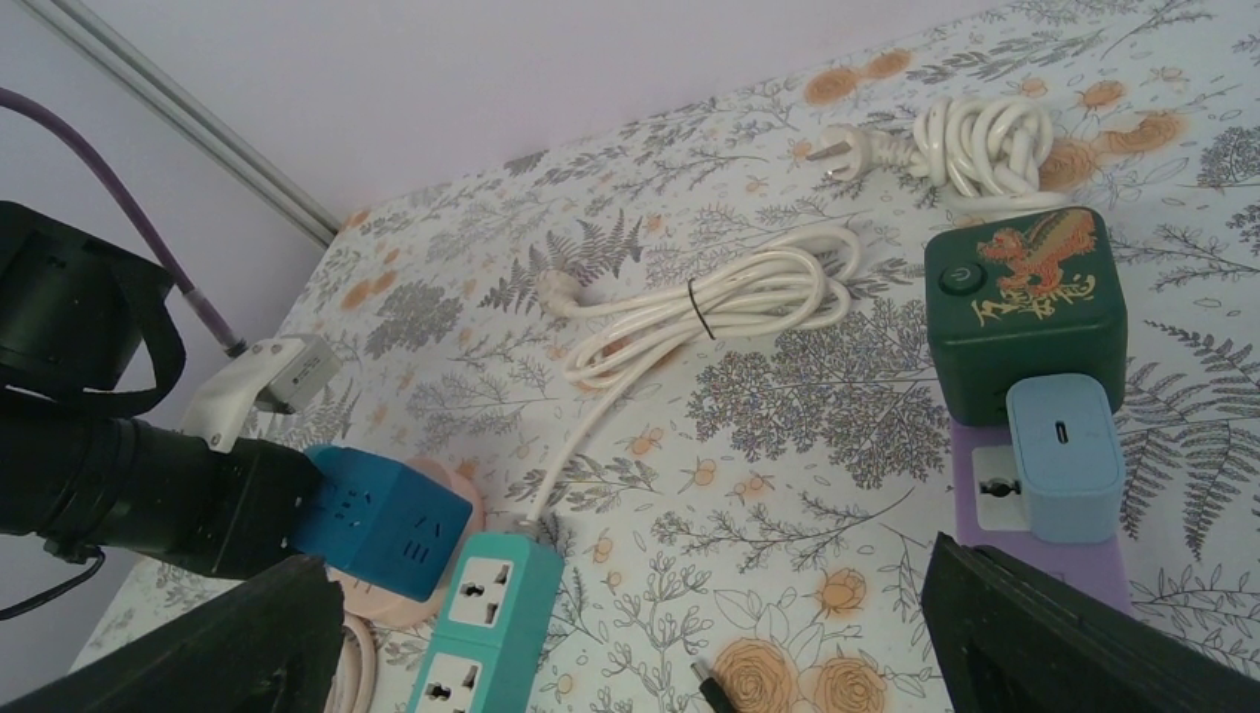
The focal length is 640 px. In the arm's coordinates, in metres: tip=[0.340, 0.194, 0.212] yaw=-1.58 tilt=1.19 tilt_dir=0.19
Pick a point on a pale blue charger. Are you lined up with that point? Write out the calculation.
Pale blue charger: at (1063, 461)
Where the gripper would land if lowered vertically: below the picture
Gap right in the picture: about 0.079 m
Gap up in the picture: about 0.069 m
Picture right, in the arm's axes = (cos(yaw), sin(yaw)) = (cos(-1.58), sin(-1.58)) = (-0.009, -1.000)
Picture up, in the arm's axes = (-sin(yaw), cos(yaw)) = (1.000, -0.009)
Move = gap right * picture right + gap up * picture up = 0.079 * (-0.009, -1.000) + 0.069 * (1.000, -0.009) = (0.068, -0.080) m
Goal = tip + move = (0.340, 0.194) + (0.068, -0.080) = (0.408, 0.114) m
Distance to move = sqrt(0.068^2 + (-0.080)^2) = 0.105 m
Lined up (within 0.02 m)? 0.105 >= 0.02, so no
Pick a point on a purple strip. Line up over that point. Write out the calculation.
Purple strip: at (987, 490)
Where the gripper would land if lowered vertically: below the picture
Gap right in the picture: about 0.058 m
Gap up in the picture: about 0.084 m
Picture right, in the arm's axes = (cos(yaw), sin(yaw)) = (cos(-1.58), sin(-1.58)) = (-0.009, -1.000)
Picture up, in the arm's axes = (-sin(yaw), cos(yaw)) = (1.000, -0.009)
Move = gap right * picture right + gap up * picture up = 0.058 * (-0.009, -1.000) + 0.084 * (1.000, -0.009) = (0.083, -0.059) m
Goal = tip + move = (0.340, 0.194) + (0.083, -0.059) = (0.423, 0.135) m
Distance to move = sqrt(0.083^2 + (-0.059)^2) = 0.102 m
Lined up to begin with (within 0.02 m)? 0.102 >= 0.02, so no
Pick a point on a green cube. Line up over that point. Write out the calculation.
Green cube: at (1024, 288)
Where the gripper would land if lowered vertically: below the picture
Gap right in the picture: about 0.087 m
Gap up in the picture: about 0.121 m
Picture right, in the arm's axes = (cos(yaw), sin(yaw)) = (cos(-1.58), sin(-1.58)) = (-0.009, -1.000)
Picture up, in the arm's axes = (-sin(yaw), cos(yaw)) = (1.000, -0.009)
Move = gap right * picture right + gap up * picture up = 0.087 * (-0.009, -1.000) + 0.121 * (1.000, -0.009) = (0.120, -0.088) m
Goal = tip + move = (0.340, 0.194) + (0.120, -0.088) = (0.460, 0.106) m
Distance to move = sqrt(0.120^2 + (-0.088)^2) = 0.149 m
Lined up to begin with (within 0.02 m)? 0.149 >= 0.02, so no
